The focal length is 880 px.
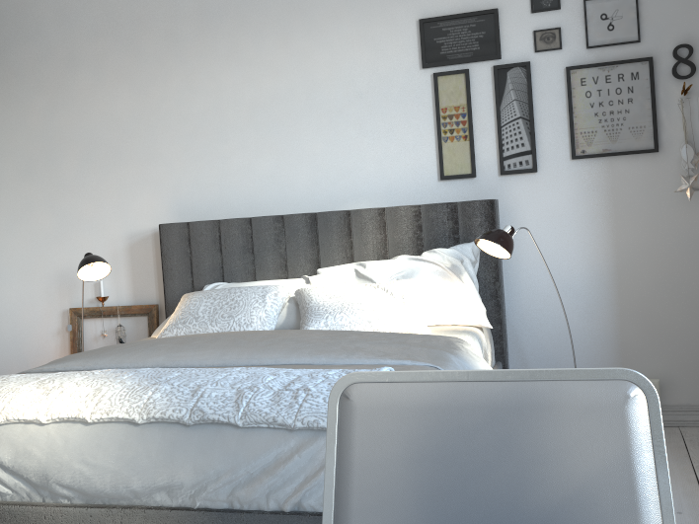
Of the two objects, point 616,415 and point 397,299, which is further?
point 397,299

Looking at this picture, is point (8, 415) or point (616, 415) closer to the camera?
point (616, 415)

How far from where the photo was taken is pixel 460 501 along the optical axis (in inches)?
44.1

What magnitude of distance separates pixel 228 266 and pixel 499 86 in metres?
1.55

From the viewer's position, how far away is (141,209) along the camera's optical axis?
457 centimetres

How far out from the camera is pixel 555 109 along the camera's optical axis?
3.98 meters

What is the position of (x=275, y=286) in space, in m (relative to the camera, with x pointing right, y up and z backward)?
(-0.31, -0.10, -3.71)

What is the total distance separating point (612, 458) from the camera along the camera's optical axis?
108cm

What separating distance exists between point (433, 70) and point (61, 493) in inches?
104

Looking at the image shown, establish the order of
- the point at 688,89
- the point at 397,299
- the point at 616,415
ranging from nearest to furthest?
1. the point at 616,415
2. the point at 397,299
3. the point at 688,89

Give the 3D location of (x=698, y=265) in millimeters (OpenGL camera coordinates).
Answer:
(1512, -16, -3863)

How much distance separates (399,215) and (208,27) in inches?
55.5

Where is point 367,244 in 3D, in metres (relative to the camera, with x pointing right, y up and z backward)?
(0.08, 0.08, -4.08)

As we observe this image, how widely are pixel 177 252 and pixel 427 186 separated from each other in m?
1.29

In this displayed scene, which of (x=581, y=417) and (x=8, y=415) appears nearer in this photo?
(x=581, y=417)

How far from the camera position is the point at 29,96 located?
471 centimetres

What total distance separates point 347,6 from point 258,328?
5.58ft

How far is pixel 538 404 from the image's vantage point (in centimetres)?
111

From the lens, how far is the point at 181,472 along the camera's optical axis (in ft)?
6.95

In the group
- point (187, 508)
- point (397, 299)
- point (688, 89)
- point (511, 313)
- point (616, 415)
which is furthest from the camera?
point (511, 313)

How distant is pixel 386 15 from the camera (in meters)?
4.15

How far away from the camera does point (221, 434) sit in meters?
2.13

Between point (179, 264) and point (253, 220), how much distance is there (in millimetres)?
458
